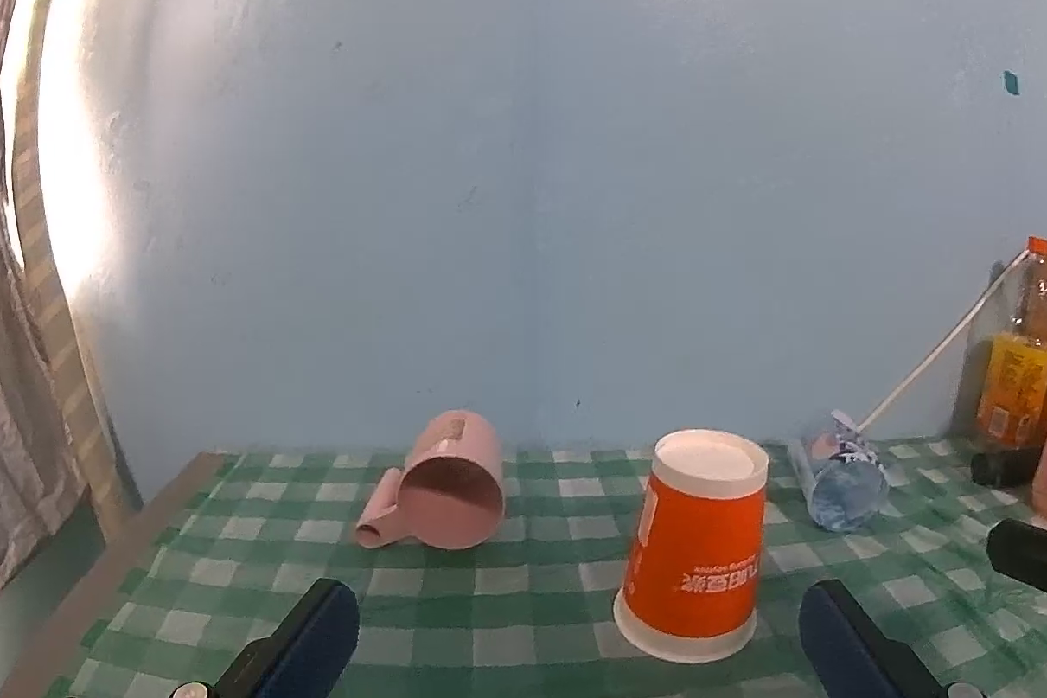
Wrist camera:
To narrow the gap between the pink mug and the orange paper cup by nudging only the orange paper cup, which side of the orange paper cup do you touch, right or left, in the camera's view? right
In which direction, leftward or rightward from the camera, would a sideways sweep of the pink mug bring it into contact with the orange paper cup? rightward
